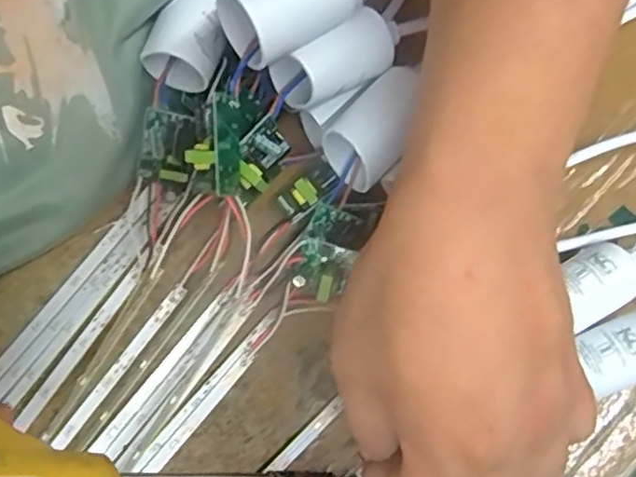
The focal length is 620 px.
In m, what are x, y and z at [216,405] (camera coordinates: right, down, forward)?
(-0.044, 0.074, 0.267)

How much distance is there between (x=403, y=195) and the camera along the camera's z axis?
0.20m

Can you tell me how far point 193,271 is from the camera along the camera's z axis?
0.28 metres

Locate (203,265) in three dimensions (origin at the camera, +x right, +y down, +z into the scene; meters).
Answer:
(-0.051, 0.014, 0.279)

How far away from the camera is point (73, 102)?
26.5cm

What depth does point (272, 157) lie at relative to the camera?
0.25m

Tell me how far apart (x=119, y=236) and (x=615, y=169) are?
0.23 m

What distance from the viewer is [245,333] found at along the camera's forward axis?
0.27m

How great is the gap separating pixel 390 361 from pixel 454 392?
0.02m

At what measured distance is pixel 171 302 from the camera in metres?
0.28

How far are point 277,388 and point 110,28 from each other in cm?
15.9

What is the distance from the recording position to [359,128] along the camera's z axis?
9.44 inches

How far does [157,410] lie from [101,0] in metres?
0.16

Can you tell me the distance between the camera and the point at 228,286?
10.99 inches

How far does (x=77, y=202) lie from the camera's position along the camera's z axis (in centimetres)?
27.4

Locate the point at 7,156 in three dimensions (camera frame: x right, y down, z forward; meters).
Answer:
(-0.124, -0.031, 0.259)
